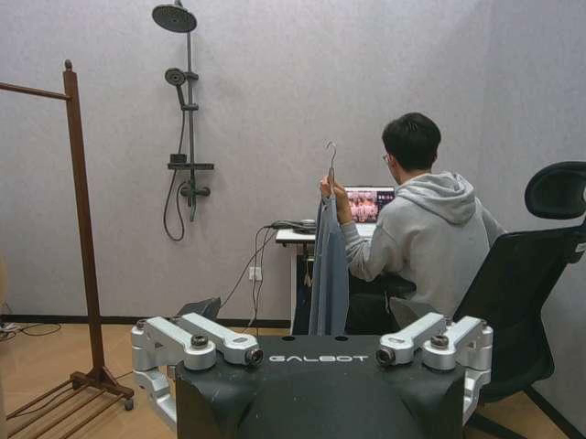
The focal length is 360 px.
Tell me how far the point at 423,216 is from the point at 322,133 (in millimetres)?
1276

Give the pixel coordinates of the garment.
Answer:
[329, 274]

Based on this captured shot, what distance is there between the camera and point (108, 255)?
245.7 cm

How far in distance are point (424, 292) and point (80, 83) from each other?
2363 millimetres

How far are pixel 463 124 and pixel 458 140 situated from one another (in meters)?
0.100

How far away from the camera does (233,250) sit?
2425mm

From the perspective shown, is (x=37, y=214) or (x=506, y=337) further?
(x=37, y=214)

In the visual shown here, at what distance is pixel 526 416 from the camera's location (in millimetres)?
1634

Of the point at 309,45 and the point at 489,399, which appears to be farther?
the point at 309,45

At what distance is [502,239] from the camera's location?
96.6 cm

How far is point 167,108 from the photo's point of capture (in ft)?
7.500

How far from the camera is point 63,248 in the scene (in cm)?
246.0

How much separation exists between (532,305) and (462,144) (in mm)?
1306

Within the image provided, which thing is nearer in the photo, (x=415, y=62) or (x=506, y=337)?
(x=506, y=337)

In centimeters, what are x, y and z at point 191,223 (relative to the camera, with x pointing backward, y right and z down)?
(-240.4, -65.1, 0.8)

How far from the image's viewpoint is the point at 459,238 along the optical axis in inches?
45.76

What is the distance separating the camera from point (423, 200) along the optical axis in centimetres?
115.0

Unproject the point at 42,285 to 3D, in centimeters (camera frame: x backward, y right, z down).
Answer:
(-251.0, -173.8, 44.8)
